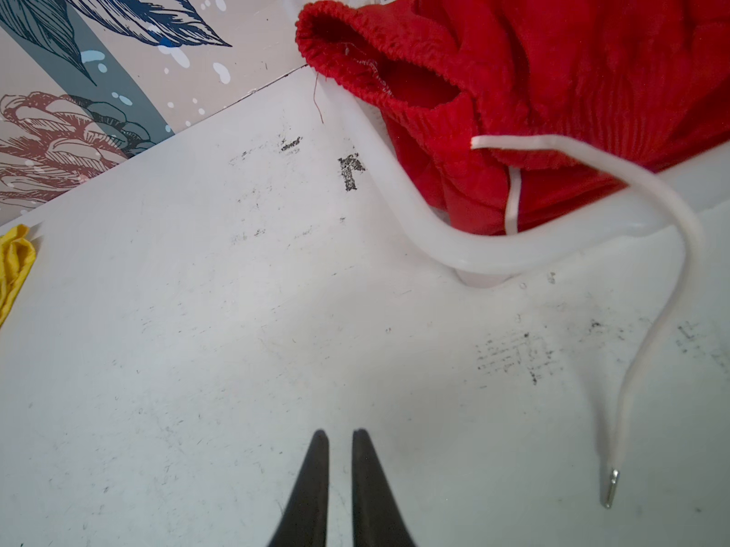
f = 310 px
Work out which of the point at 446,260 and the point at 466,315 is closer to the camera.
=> The point at 446,260
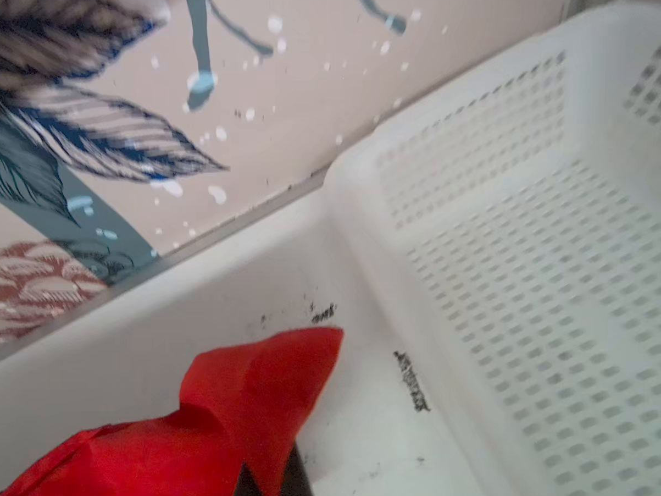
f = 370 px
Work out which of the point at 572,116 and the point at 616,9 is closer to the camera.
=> The point at 616,9
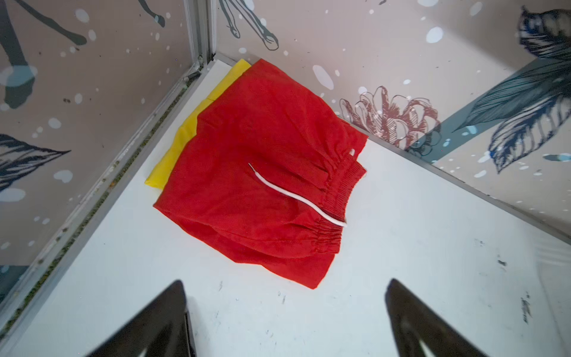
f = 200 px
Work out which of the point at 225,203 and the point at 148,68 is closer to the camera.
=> The point at 225,203
